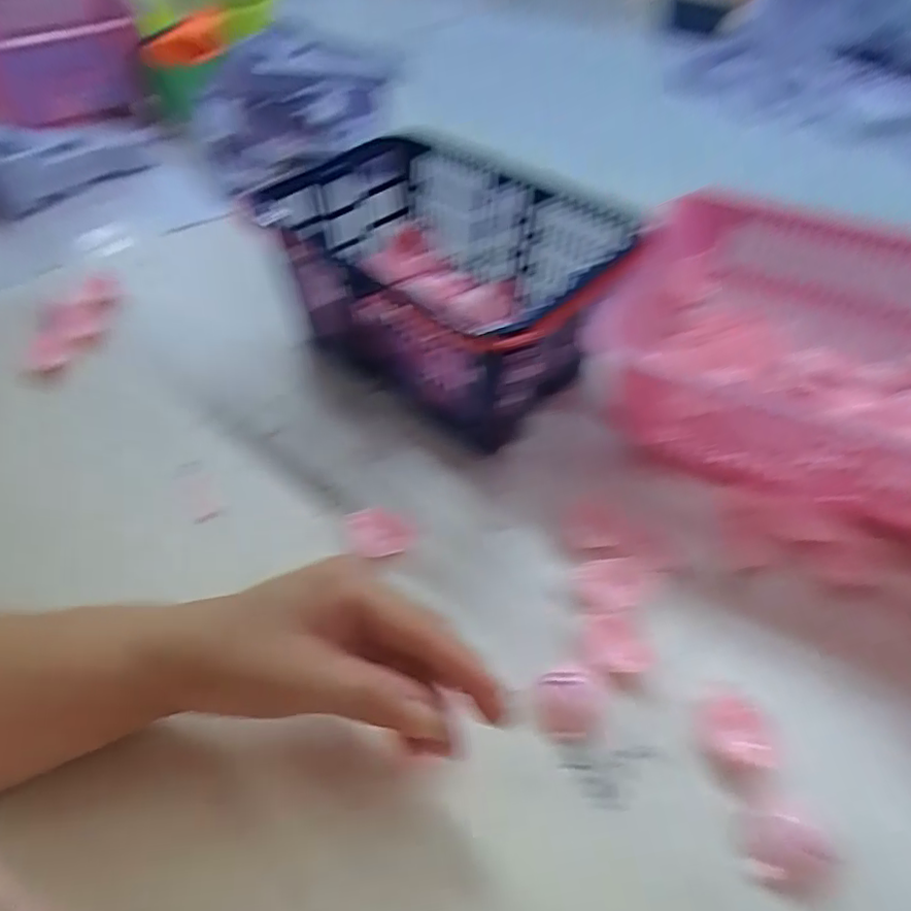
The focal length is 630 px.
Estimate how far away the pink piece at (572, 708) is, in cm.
29.8
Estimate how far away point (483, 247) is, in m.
0.390
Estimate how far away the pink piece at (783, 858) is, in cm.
25.9
